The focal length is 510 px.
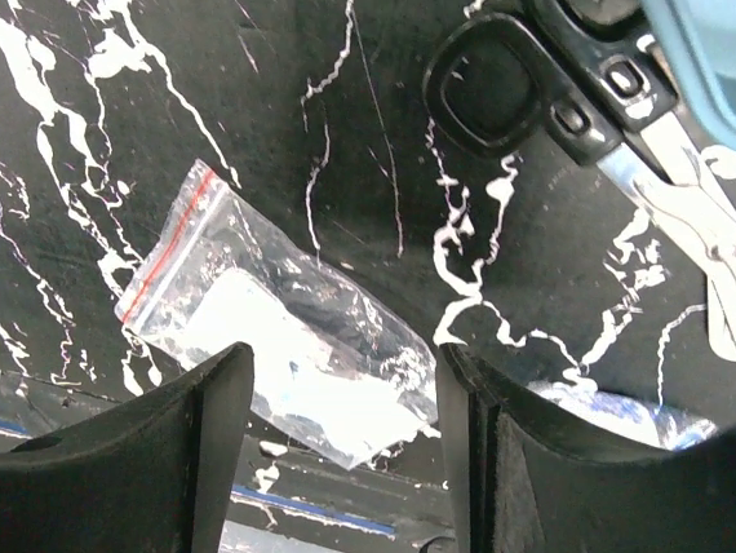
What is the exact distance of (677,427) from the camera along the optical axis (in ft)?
0.613

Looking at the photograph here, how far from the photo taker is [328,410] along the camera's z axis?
7.68 inches

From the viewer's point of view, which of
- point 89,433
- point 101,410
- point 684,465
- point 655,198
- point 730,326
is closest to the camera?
point 684,465

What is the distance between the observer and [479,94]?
0.412ft

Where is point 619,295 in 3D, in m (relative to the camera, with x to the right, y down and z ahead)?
(0.078, 0.006, 0.156)

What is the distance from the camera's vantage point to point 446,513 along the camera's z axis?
0.280 m

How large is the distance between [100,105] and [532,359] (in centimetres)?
16.4

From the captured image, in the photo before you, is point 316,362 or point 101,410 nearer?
point 316,362

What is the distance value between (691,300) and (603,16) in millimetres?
90

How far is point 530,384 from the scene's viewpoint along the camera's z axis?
0.192 metres

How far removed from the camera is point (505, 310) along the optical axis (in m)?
0.170

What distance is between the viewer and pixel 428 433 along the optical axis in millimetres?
229

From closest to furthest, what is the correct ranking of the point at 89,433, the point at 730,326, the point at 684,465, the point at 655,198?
the point at 684,465
the point at 89,433
the point at 655,198
the point at 730,326

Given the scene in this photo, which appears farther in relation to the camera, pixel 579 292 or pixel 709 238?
pixel 579 292

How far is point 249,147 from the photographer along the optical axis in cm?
15.0

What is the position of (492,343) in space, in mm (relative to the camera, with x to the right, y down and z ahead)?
(45, 24, 182)

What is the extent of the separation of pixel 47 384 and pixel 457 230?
25.0 cm

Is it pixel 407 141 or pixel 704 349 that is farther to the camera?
pixel 704 349

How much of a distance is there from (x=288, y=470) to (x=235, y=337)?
127 mm

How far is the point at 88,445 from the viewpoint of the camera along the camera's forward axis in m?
0.073

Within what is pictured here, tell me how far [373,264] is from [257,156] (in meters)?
0.050

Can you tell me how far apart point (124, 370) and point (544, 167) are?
8.50 inches

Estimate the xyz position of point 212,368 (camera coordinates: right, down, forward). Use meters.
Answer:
(-0.036, 0.021, 0.116)
